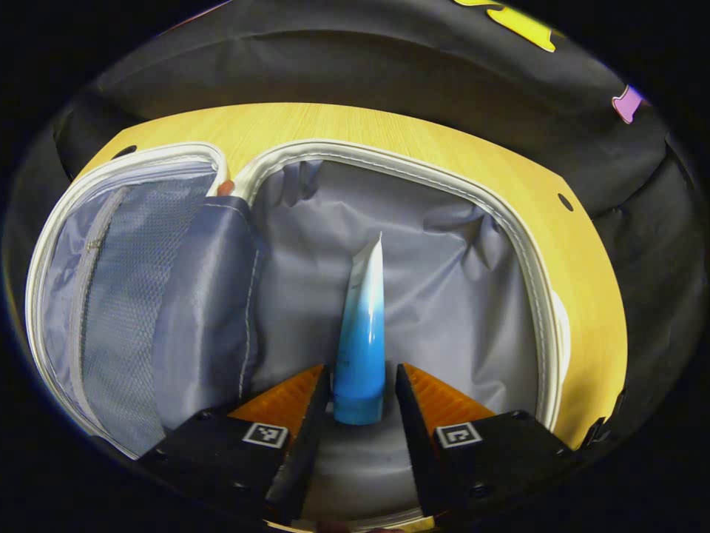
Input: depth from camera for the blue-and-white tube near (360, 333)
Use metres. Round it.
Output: 0.12 metres
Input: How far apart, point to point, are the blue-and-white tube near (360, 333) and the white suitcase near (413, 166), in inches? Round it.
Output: 5 inches
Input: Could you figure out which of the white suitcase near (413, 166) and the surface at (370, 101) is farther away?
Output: the surface at (370, 101)
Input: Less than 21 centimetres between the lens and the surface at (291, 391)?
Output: yes
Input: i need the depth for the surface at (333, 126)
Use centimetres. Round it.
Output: 26 centimetres
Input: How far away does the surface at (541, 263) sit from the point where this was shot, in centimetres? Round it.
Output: 12 centimetres
